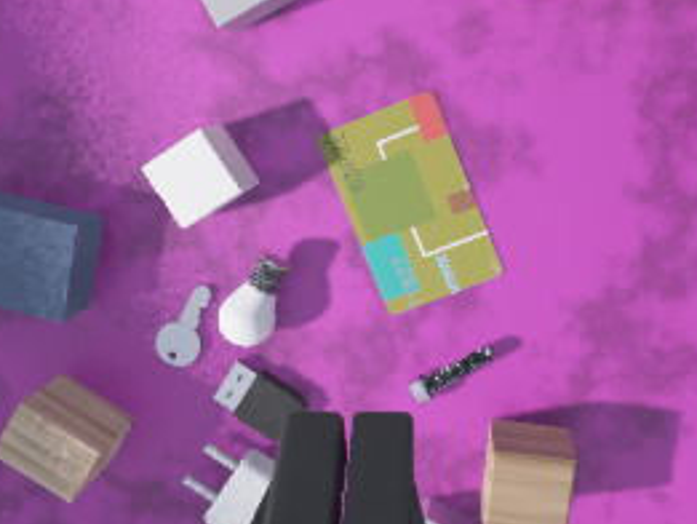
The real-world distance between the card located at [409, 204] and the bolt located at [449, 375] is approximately 7.7 centimetres.
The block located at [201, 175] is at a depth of 34.0 centimetres.
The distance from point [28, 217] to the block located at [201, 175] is 8.0 centimetres.
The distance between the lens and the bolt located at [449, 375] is 36.3 centimetres.
